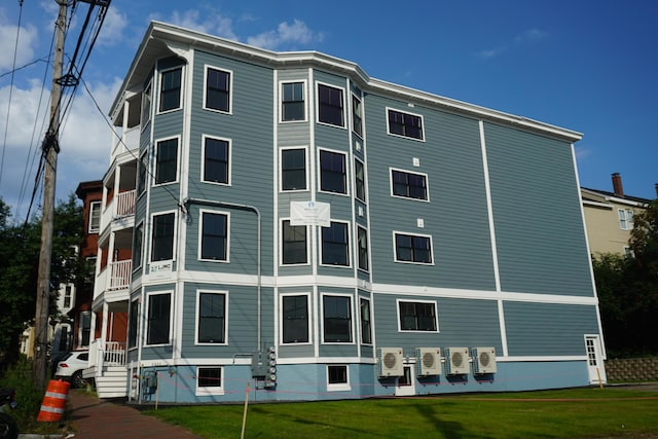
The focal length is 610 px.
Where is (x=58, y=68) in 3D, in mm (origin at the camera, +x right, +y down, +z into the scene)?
(-8048, -4490, 18203)

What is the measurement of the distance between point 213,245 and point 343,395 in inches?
297

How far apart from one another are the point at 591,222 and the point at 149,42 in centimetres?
3241

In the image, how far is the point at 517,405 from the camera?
19.6 m

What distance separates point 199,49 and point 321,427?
17.0m

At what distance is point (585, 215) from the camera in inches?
1681

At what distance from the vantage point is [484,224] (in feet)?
99.8

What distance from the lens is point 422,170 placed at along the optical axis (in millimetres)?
29562

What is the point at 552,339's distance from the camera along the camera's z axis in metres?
30.3

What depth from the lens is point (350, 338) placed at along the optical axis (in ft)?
78.6

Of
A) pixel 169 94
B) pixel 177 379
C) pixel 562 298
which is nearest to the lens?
pixel 177 379

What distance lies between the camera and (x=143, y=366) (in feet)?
72.0

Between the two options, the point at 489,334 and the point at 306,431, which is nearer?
the point at 306,431

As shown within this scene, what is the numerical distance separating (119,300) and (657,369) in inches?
1094

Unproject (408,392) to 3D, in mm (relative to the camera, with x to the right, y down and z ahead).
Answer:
(3338, 7237, 25672)

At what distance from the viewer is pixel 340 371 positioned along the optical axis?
2361cm

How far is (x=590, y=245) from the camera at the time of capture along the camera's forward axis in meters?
42.4

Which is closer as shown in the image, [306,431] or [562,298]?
[306,431]

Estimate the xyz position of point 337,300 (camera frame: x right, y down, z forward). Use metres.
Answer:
(0.35, 3.21, 24.20)

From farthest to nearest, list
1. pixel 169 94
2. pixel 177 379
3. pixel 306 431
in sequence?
pixel 169 94
pixel 177 379
pixel 306 431

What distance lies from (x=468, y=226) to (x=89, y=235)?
23.5 meters

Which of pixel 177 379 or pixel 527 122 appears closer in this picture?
pixel 177 379

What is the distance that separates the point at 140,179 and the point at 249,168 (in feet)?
15.4
